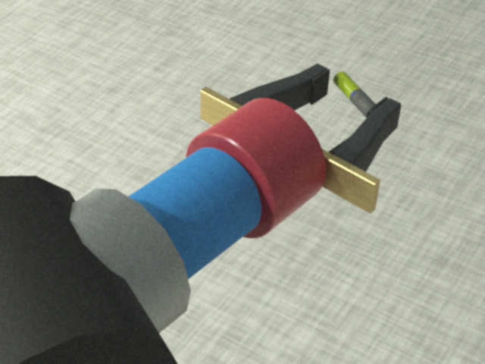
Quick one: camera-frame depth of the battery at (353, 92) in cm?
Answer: 58.5
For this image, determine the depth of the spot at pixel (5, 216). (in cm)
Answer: 41.6
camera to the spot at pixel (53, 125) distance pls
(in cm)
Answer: 106.8
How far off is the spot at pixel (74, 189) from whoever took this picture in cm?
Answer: 98.3
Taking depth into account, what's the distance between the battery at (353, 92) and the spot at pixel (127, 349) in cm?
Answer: 26.7
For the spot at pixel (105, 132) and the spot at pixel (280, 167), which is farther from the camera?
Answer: spot at pixel (105, 132)
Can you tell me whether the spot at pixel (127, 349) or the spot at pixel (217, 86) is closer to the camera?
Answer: spot at pixel (127, 349)
